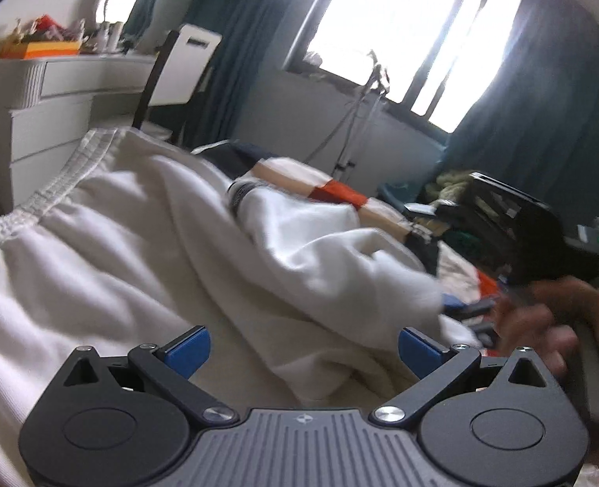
[request] Of the two, pixel (324,53) and pixel (263,363), which is closest to the camera?
[reply] Pixel (263,363) is closest.
[request] Estimate the true distance between pixel (426,35) and pixel (431,25). A rough figure will do.
[reply] Just about 0.1 m.
[request] How much distance separates the camera from pixel (169,211)? A rough figure will do.
[reply] 0.3 m or so.
